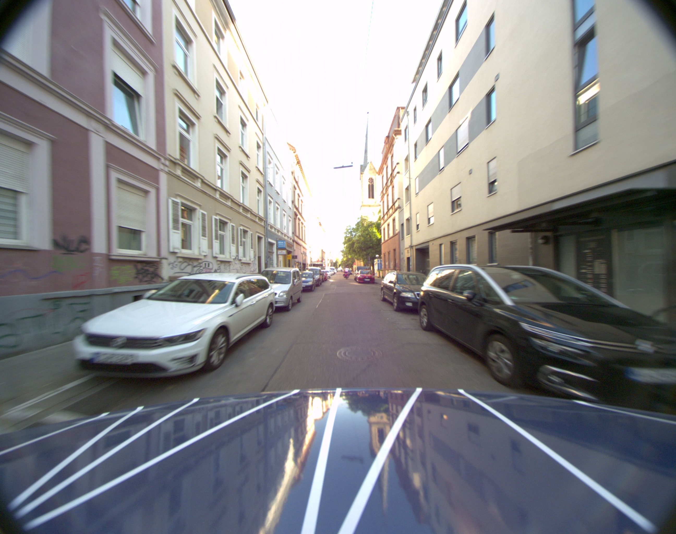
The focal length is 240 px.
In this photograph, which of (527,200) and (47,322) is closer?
(47,322)

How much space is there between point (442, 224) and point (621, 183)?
30.0 feet

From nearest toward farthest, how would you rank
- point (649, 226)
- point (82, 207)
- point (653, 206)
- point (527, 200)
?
point (653, 206) → point (649, 226) → point (82, 207) → point (527, 200)

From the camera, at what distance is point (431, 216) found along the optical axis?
52.5 ft

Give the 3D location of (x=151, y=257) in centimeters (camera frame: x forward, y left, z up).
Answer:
(719, 569, 38)

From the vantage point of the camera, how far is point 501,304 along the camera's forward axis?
3.38 meters

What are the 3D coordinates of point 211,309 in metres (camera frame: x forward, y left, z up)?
(4.35, 2.33, -0.73)

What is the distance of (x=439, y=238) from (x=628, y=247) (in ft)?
31.4

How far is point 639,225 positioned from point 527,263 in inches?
122

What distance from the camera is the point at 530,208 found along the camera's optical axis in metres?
7.70

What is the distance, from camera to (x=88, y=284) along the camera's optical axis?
17.5ft

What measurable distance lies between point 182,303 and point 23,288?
2607 millimetres

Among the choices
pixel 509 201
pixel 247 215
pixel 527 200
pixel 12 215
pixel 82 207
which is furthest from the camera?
pixel 247 215

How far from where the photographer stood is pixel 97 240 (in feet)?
18.1

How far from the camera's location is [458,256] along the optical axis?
1235 centimetres

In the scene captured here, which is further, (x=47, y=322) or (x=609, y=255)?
(x=609, y=255)

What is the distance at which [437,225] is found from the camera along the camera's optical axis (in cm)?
1494

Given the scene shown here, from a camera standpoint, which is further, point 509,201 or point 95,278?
point 509,201

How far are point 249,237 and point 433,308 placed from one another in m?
12.5

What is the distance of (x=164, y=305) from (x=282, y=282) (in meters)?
5.19

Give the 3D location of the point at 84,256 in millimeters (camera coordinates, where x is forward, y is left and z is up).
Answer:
(5251, 5645, 285)

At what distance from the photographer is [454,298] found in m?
4.60

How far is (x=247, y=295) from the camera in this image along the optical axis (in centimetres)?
550
